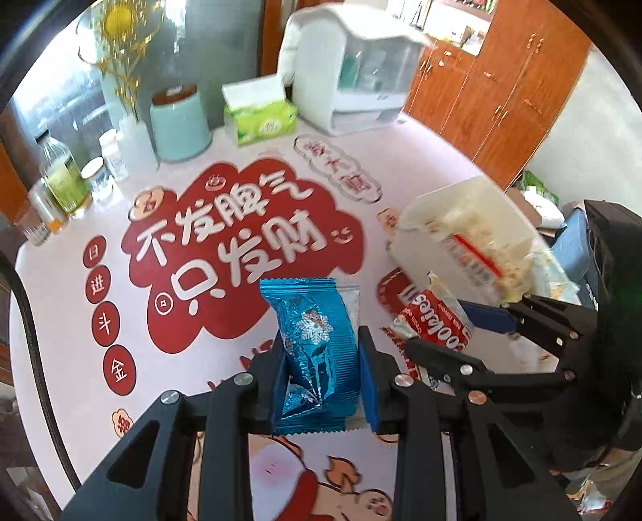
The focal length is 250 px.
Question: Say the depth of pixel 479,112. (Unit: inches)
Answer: Depth: 47.8 inches.

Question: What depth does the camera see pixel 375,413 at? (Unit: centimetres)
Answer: 6.7 centimetres or so.

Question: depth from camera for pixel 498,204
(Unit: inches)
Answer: About 13.5 inches from the camera.

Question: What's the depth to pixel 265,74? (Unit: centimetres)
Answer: Estimated at 42.0 centimetres.

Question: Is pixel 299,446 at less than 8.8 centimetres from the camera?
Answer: No

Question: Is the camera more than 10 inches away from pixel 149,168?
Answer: Yes

